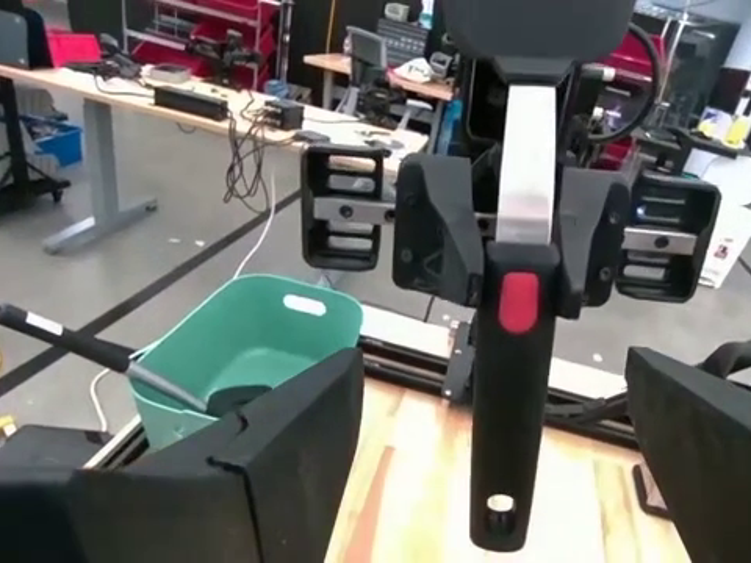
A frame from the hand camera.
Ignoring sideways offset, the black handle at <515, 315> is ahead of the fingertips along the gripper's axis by 50 mm.
